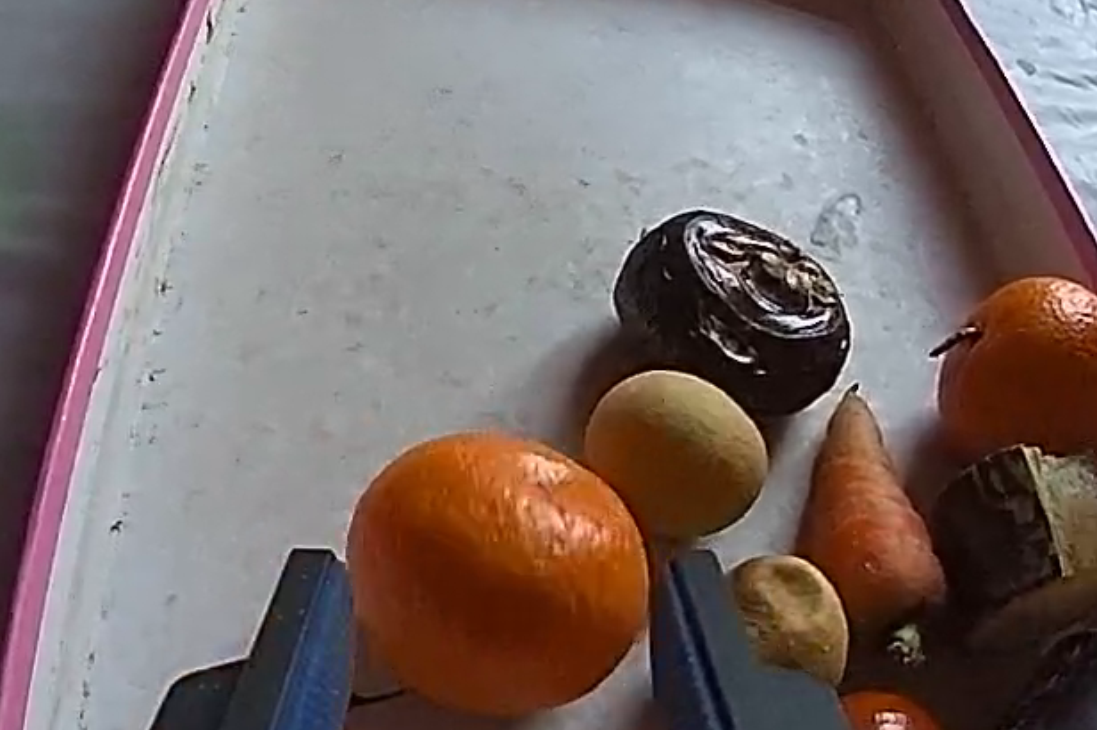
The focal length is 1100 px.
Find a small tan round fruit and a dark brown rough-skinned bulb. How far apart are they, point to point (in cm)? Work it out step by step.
Small tan round fruit: pixel (677, 454), depth ≈ 16.3 cm
Dark brown rough-skinned bulb: pixel (734, 312), depth ≈ 18.0 cm
Offset in the image plane ≈ 2.5 cm
Depth offset = 18.0 − 16.3 = 1.7 cm
Total distance = √(offset in the image plane² + depth offset²) = √(2.5² + 1.7²) = 3.0 cm
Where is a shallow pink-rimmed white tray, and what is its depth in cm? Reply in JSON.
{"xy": [170, 152], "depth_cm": 19.6}
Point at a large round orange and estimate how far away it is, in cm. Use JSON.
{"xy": [499, 574], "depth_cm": 13.1}
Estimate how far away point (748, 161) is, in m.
0.249
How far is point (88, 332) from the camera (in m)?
0.150
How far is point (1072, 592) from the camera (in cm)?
15.1
